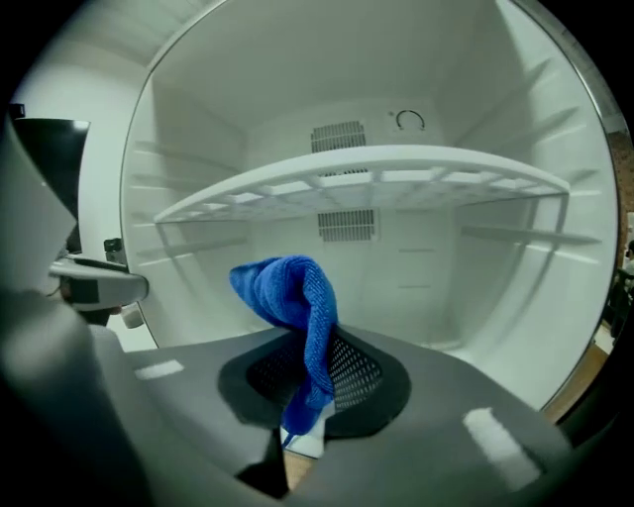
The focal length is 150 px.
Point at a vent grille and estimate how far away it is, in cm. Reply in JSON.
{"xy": [338, 226], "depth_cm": 23.8}
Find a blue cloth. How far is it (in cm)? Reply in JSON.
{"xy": [289, 291], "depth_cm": 8.8}
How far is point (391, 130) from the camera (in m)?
0.184
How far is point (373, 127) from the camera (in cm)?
19.0
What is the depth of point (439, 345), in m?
0.161
